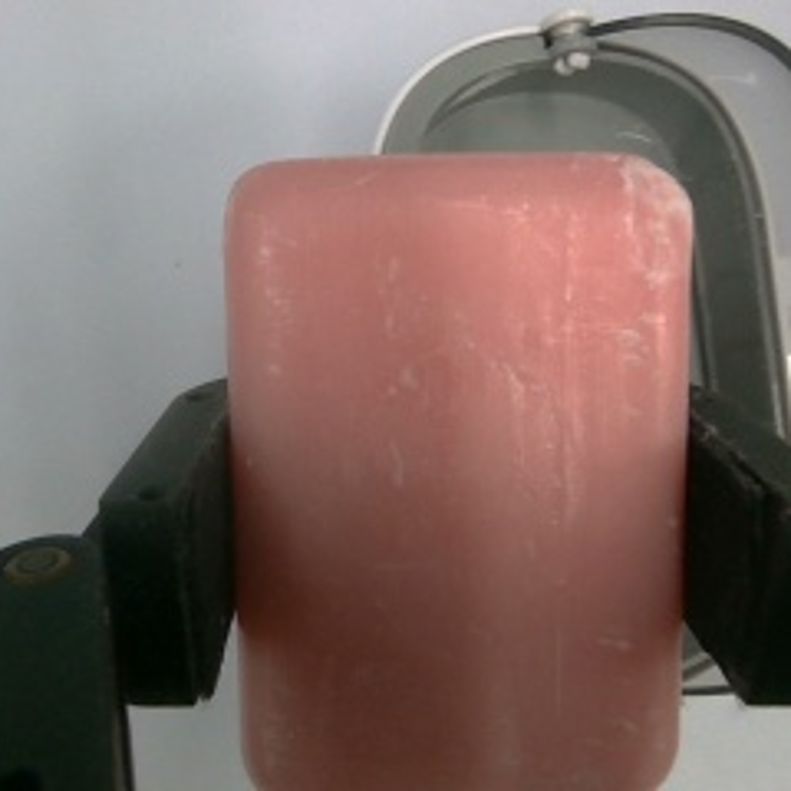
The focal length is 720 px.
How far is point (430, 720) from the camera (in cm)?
8.0
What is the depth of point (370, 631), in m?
0.08
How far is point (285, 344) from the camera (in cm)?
7.7
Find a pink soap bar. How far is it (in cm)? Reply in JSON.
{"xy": [459, 288], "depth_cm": 7.4}
